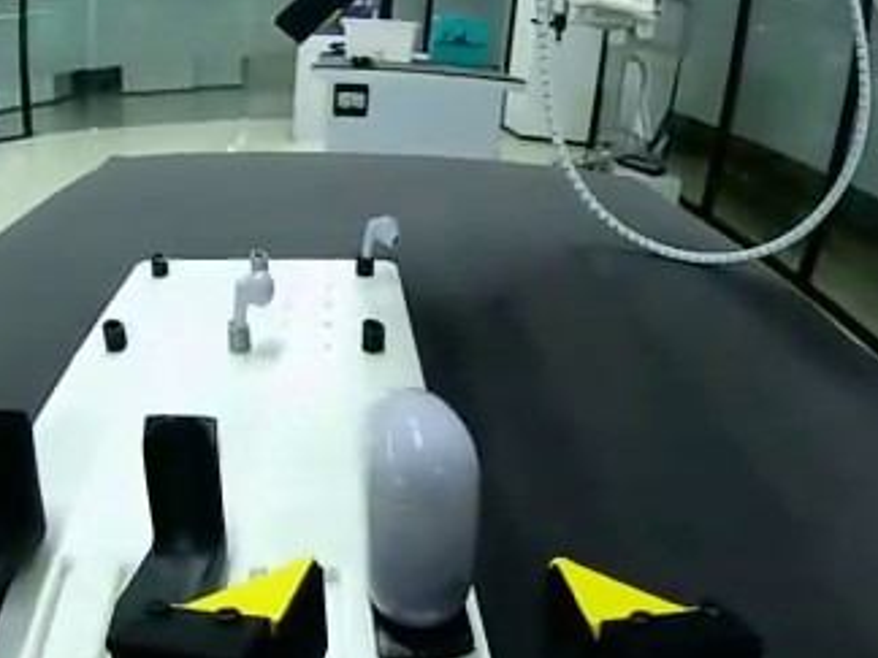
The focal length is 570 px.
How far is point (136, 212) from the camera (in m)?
0.416
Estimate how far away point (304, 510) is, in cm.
16.8
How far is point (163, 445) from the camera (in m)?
0.137
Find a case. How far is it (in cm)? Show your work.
Pixel: (421, 502)
Opposite edges: (369, 510), (478, 510)
Apparent size = 478 - 369 = 109 px
True size ≈ 2.0 cm
Distance from the camera = focal length × true size / apparent size = 570 × 2.0 / 109 = 10.5 cm
